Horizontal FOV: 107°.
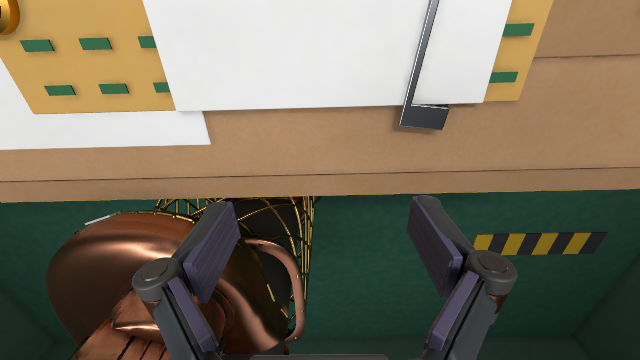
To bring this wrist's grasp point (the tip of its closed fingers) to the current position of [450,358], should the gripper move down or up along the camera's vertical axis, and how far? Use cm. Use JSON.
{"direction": "down", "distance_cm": 2.9}

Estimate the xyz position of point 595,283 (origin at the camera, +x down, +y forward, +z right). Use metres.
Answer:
(0.669, 1.543, 1.781)

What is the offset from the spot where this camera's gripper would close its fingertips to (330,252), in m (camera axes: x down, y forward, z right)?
(0.413, 1.291, 0.062)

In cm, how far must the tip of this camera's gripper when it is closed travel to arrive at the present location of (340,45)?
22.8

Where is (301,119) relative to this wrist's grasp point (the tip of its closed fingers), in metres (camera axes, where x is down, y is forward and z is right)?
(-0.104, 0.196, -0.027)

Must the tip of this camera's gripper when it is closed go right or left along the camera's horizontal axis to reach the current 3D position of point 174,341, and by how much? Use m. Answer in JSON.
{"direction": "left", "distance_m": 0.046}

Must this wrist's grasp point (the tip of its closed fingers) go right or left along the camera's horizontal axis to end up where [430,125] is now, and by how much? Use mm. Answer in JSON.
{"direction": "right", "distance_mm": 145}

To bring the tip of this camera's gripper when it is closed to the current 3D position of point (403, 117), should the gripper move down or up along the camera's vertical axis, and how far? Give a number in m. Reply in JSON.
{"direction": "up", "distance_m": 0.101}

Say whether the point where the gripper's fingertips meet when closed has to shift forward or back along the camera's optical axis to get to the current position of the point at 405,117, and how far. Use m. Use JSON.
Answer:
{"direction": "forward", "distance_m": 0.175}

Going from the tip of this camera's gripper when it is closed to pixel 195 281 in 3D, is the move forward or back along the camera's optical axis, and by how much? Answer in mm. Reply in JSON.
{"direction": "back", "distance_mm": 39}

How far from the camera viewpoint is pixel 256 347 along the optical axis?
1.476 ft

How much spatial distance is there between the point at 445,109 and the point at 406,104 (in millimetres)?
51

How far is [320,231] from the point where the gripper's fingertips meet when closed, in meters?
1.245

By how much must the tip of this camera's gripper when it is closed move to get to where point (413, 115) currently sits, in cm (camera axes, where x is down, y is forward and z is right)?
(-10.4, 17.4, 12.0)

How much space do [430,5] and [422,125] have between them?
0.130 m

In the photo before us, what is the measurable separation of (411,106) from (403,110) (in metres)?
0.011

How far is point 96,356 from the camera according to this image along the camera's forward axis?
26.8 cm

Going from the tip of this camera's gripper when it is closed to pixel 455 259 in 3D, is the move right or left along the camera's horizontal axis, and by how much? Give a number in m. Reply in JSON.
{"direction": "right", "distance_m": 0.049}

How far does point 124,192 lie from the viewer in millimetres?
384

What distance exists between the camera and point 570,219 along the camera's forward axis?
1301 millimetres
